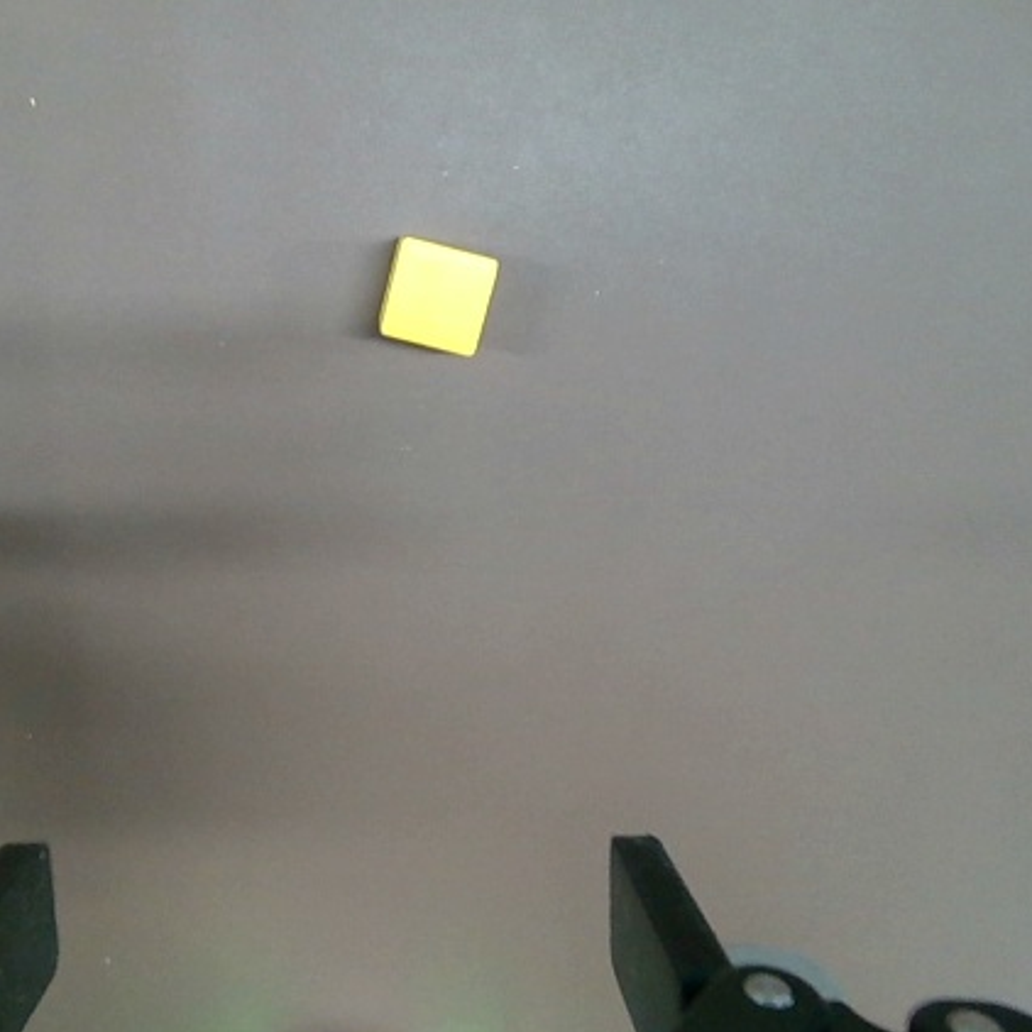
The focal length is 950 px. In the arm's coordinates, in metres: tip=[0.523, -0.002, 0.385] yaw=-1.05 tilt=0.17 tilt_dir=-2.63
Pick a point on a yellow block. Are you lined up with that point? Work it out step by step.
Yellow block: pixel (441, 284)
Spot straight below the gripper: (369, 419)
Error right in the image ≈ 0.038 m
Error up in the image ≈ 0.077 m
Image right, in the arm's axes = (cos(yaw), sin(yaw)) = (cos(-1.05), sin(-1.05)) = (0.498, -0.867)
Image up, in the arm's axes = (-sin(yaw), cos(yaw)) = (0.867, 0.498)
Move = error right × image right + error up × image up = 0.038 × (0.498, -0.867) + 0.077 × (0.867, 0.498) = (0.086, 0.005) m
Target = tip + move = (0.523, -0.002) + (0.086, 0.005) = (0.609, 0.003) m
Length of the move = √(0.086² + 0.005²) = 0.086 m
Lined up (within 0.02 m)? 0.086 ≥ 0.02, so no
